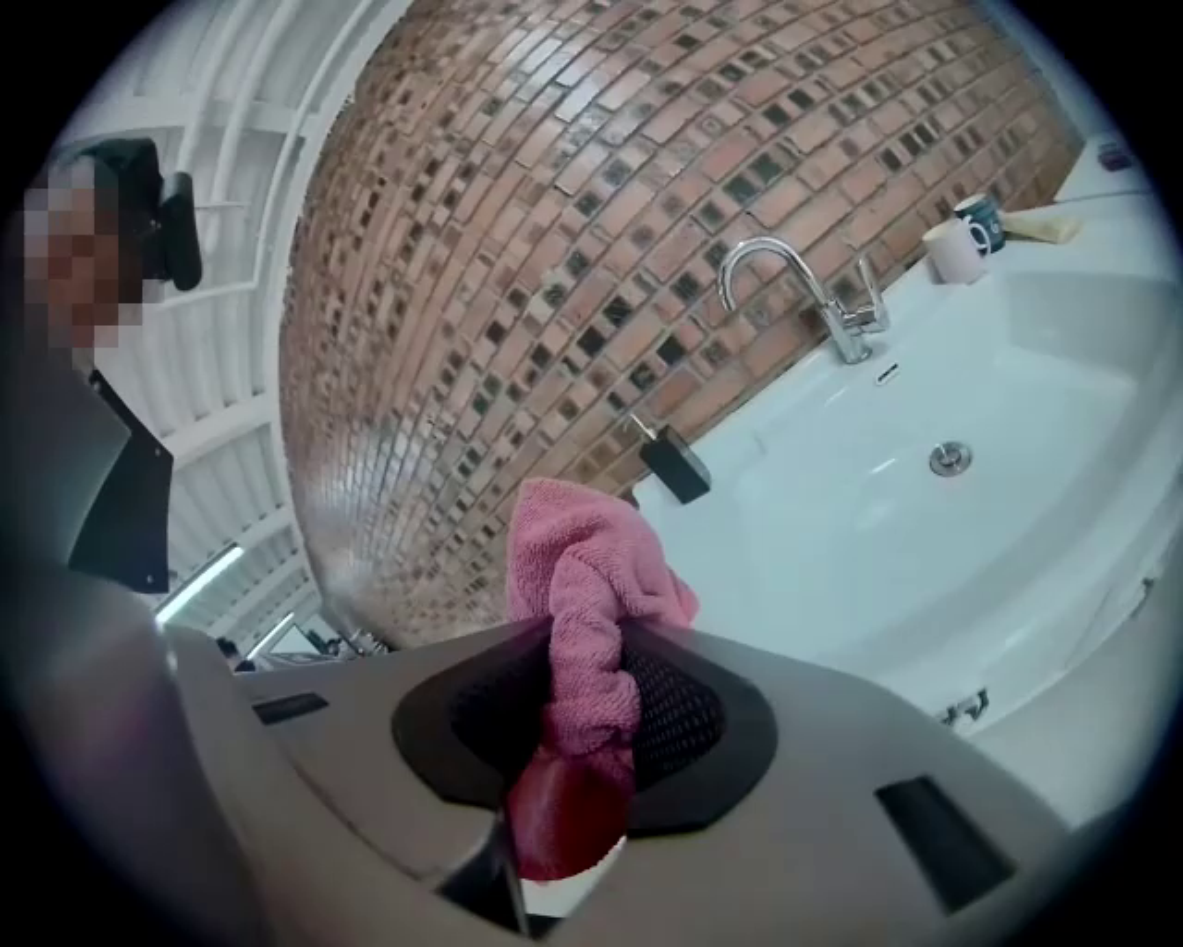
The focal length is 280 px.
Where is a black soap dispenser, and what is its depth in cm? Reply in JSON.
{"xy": [675, 463], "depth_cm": 49.3}
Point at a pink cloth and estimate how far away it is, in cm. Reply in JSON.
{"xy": [588, 594], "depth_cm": 9.8}
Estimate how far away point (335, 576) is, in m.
2.245
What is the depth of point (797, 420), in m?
0.402
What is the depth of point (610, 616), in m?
0.095
